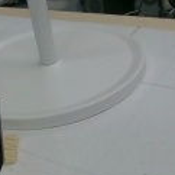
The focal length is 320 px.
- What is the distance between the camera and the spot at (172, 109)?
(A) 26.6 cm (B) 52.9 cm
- (A) 26.6 cm
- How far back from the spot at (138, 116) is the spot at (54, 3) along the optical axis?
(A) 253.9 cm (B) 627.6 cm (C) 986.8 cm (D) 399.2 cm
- (A) 253.9 cm
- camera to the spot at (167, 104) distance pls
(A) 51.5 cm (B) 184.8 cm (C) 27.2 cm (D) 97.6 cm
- (C) 27.2 cm
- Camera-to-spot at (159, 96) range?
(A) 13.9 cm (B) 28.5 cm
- (B) 28.5 cm
